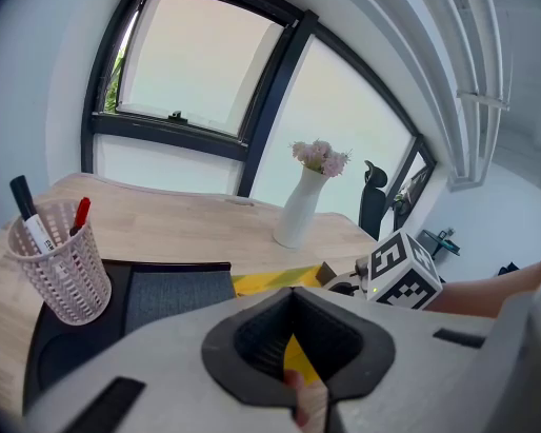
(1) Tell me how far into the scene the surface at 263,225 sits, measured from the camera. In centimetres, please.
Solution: ~54.3 cm
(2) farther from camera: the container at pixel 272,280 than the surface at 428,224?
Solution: no
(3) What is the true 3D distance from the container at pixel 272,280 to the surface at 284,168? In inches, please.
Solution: ~34.4 in
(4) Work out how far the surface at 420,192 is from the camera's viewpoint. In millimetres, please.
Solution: ~1828 mm
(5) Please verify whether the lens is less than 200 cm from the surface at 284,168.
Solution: yes
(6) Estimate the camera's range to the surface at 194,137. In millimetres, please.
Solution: ~739 mm
